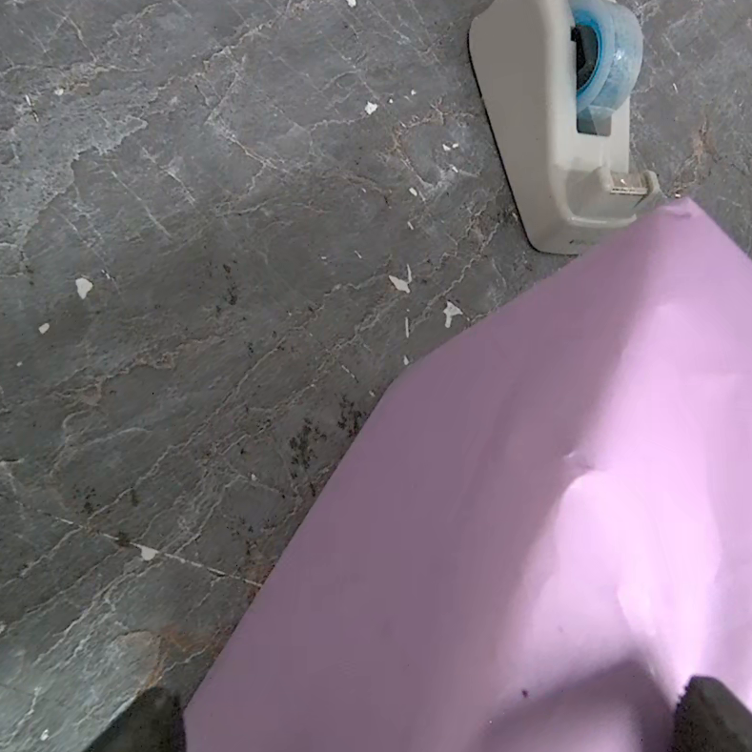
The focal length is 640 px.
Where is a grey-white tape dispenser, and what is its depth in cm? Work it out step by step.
Pixel: (565, 108)
Opposite edges: (490, 126), (635, 81)
Size in the image = √((635 − 490)² + (126 − 81)²) = 152 px
True size ≈ 6.6 cm
Depth = focal length × true size ÷ size in the image = 640 × 6.6 ÷ 152 = 27.8 cm
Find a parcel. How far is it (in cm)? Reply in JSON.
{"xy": [556, 562], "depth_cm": 9.0}
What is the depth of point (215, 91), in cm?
23.8
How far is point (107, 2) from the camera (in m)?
0.227
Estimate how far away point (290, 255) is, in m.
0.234
